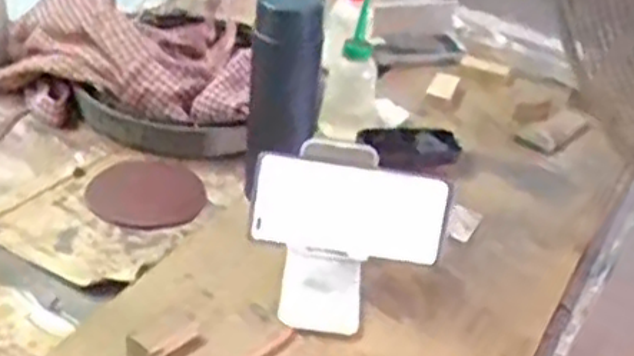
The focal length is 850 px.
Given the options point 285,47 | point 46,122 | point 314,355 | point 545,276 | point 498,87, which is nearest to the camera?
point 314,355

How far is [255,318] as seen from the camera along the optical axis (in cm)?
70.2

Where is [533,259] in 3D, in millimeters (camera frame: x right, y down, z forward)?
(217, 82, 859)

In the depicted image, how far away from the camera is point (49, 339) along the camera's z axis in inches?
27.13

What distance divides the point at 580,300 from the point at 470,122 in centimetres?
34.5

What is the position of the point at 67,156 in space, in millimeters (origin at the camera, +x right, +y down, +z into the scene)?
(-263, -23, 901)

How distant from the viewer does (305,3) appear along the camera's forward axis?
28.25 inches

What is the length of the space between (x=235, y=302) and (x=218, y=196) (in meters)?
0.19

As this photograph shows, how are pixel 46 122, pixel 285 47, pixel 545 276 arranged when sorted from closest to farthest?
pixel 285 47, pixel 545 276, pixel 46 122

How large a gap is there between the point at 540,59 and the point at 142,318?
2.601 feet

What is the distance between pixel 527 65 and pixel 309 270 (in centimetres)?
62.7

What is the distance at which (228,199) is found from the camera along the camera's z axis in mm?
866

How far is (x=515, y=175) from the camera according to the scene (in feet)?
3.20

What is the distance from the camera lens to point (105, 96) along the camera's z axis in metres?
0.95

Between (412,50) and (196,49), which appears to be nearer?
(196,49)

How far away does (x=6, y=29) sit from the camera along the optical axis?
108.6cm

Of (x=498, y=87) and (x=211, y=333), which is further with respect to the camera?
(x=498, y=87)

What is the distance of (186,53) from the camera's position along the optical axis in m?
1.02

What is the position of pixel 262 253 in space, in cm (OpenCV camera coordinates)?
(-4.8, 6.7, 75.4)

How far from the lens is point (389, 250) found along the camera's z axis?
2.433 feet

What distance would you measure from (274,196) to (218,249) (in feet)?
0.32

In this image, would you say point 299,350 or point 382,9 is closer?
point 299,350

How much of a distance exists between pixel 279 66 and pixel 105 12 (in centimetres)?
31.6
